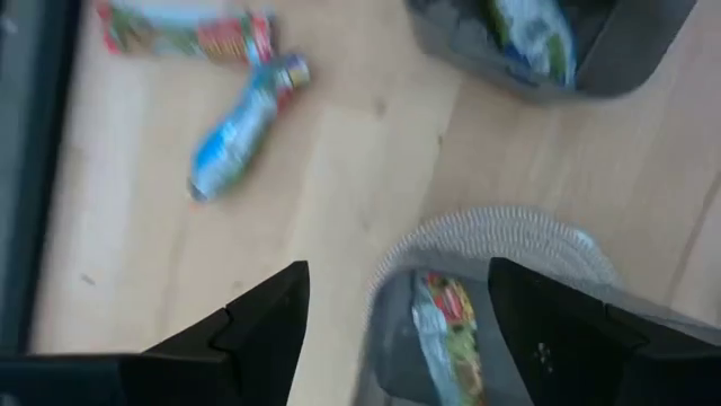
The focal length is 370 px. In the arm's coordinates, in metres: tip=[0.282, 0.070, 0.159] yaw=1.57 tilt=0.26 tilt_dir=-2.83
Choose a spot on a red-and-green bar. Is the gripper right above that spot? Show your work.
Red-and-green bar: at (444, 327)
Going straight down, the gripper lands at: (396, 210)
Error right in the image ≈ 0.035 m
Error up in the image ≈ -0.081 m
Image right, in the arm's axes = (cos(yaw), sin(yaw)) = (cos(1.57), sin(1.57)) = (0.001, 1.000)
Image up, in the arm's axes = (-sin(yaw), cos(yaw)) = (-1.000, 0.001)
Move = error right · image right + error up · image up = 0.035 · (0.001, 1.000) + (-0.081) · (-1.000, 0.001) = (0.081, 0.035) m
Goal = tip + move = (0.282, 0.070) + (0.081, 0.035) = (0.363, 0.105) m
Distance to move = √(0.081² + 0.035²) = 0.088 m
Lined up (within 0.02 m)? 0.088 ≥ 0.02, so no
